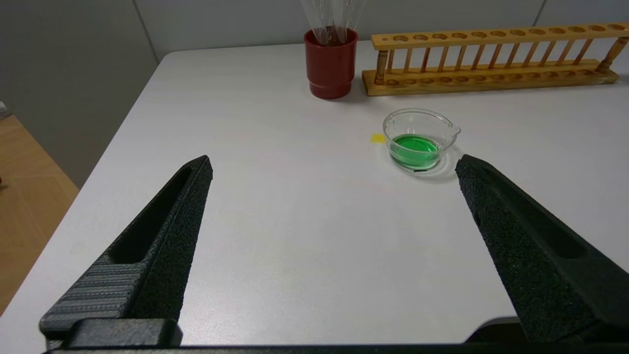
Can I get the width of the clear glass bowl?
3 inches

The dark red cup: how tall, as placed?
3 inches

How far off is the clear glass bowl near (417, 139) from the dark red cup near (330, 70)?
7 inches

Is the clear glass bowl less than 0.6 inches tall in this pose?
no

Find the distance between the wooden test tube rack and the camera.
20 inches

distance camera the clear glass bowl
17 inches

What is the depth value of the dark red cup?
19 inches

